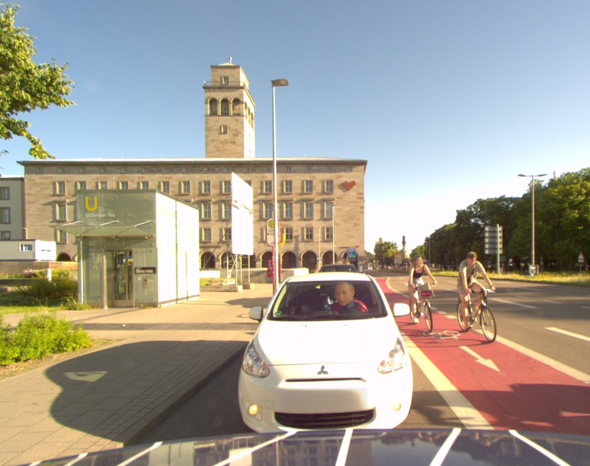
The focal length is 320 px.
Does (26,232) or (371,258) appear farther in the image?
(26,232)

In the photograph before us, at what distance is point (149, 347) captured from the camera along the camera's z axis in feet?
22.3

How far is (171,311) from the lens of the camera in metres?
12.1

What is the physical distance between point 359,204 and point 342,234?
595 centimetres

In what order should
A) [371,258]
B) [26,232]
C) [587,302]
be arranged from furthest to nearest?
1. [26,232]
2. [371,258]
3. [587,302]

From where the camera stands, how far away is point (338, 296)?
12.9ft

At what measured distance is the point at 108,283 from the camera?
12806mm

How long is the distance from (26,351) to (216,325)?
13.3 ft

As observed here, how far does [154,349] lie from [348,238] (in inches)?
1988

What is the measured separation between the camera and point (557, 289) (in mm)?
14861

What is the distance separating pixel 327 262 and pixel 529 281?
40397 mm

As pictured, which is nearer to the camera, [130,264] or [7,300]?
[130,264]

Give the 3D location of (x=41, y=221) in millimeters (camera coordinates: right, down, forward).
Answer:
(-42652, -1417, 64264)

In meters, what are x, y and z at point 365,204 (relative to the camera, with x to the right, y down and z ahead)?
(12.80, -4.95, 55.71)

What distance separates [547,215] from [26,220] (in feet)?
306

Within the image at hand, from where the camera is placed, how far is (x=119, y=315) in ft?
37.3

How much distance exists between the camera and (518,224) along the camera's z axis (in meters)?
56.2

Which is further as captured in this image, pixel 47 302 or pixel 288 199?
pixel 288 199

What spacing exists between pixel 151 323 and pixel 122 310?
388cm

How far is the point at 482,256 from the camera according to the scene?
66.5m

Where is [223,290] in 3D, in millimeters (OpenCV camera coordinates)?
(-3974, 3397, 19357)

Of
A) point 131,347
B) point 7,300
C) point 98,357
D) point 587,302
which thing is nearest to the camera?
point 98,357

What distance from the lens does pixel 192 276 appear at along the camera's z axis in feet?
48.9
